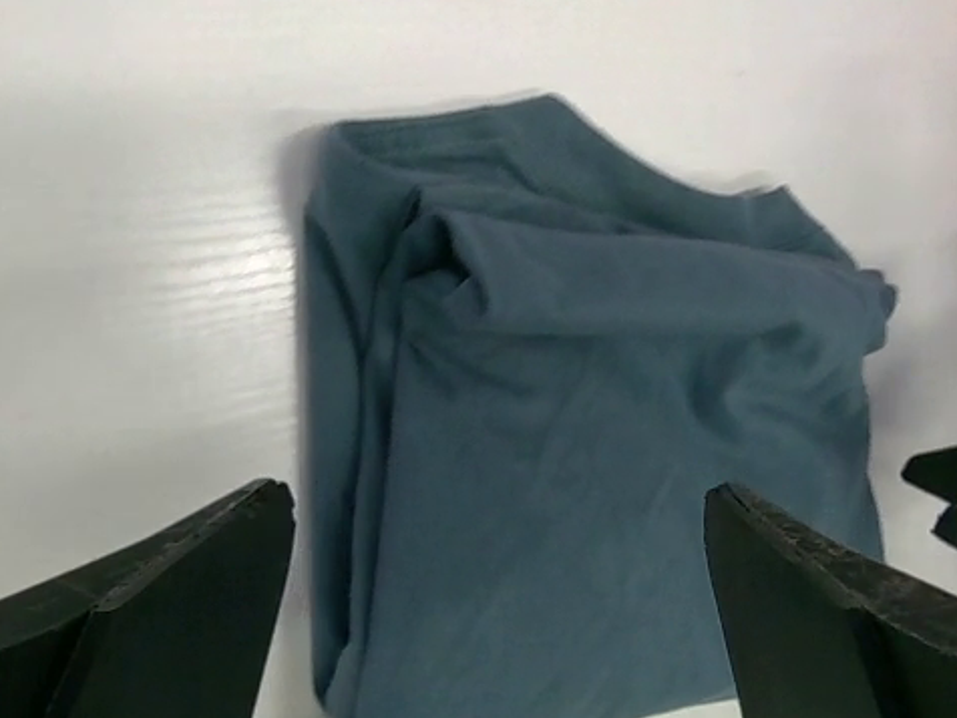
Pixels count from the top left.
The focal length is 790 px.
Would a 3 centimeters advance of the TCP along its approach vector fall short of the blue shirt at column 586, row 513? True or false?
True.
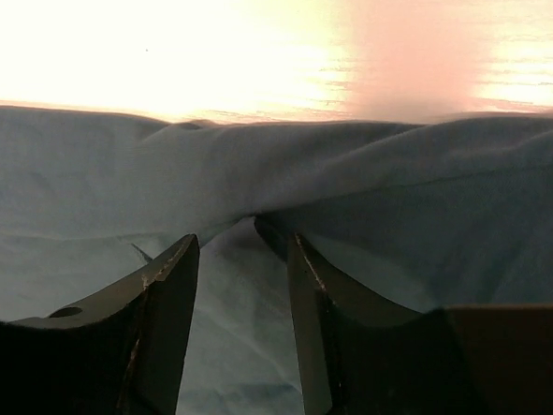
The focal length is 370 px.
Would a 10 centimeters advance of the TCP along its approach vector fall short of the teal shirt at column 66, row 181? True or false?
False.
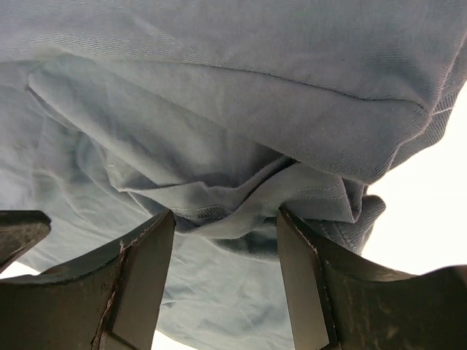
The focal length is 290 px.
Would a 1.6 centimeters advance of the TCP along its approach vector fall short of the teal shirt at column 219, row 95? True or false?
True.
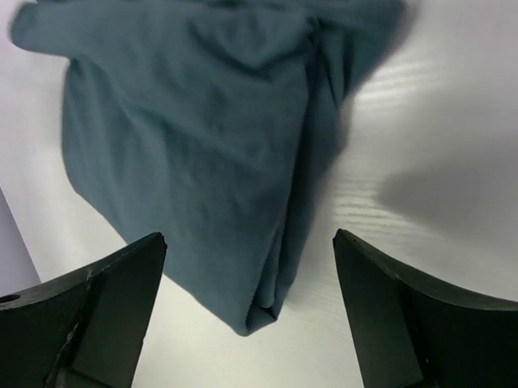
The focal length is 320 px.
Would a 20 centimeters advance of the TCP along its approach vector fall short of the blue shirt at column 194, row 145? True or false?
False.
